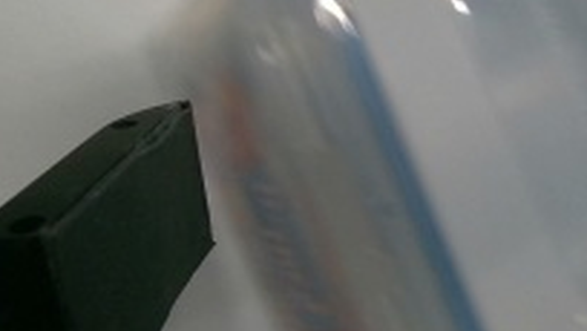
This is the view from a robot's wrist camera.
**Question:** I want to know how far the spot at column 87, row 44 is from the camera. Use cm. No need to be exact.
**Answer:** I'd say 14 cm.

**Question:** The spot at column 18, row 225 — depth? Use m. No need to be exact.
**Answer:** Around 0.07 m.

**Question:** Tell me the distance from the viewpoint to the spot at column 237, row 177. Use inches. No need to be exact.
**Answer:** The camera is 6 in from the spot at column 237, row 177.

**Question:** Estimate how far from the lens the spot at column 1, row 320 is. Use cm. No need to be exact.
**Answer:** I'd estimate 7 cm.

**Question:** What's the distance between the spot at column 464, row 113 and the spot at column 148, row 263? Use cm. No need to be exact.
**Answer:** They're about 5 cm apart.

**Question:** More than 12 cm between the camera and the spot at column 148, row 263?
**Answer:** No.

